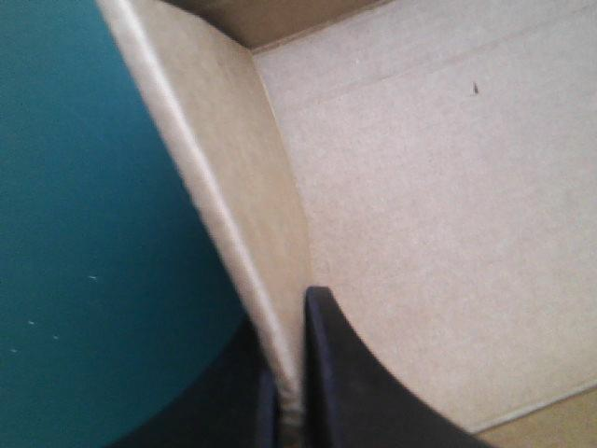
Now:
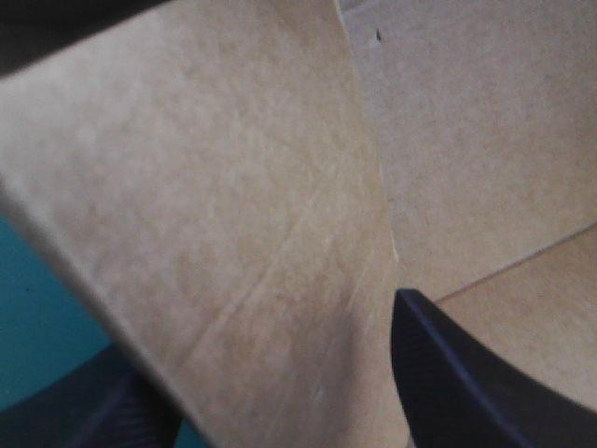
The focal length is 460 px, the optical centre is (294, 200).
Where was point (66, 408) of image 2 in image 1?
on the gripper
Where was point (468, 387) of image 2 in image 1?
on the gripper
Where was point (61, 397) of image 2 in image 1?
on the gripper
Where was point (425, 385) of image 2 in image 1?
on the gripper
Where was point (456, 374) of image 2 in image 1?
on the gripper
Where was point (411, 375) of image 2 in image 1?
on the gripper
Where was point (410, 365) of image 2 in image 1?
on the gripper
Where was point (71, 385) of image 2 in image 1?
on the gripper
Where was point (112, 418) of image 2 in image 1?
on the gripper
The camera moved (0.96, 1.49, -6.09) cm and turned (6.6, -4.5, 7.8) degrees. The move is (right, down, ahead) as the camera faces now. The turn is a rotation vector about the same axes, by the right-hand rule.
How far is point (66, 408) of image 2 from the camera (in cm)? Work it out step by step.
Same point in image 1: it moves with the camera, so can't triangulate
Estimated depth ~ 6.8 cm
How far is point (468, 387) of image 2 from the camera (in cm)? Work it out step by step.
Same point in image 1: it moves with the camera, so can't triangulate
Estimated depth ~ 7.5 cm
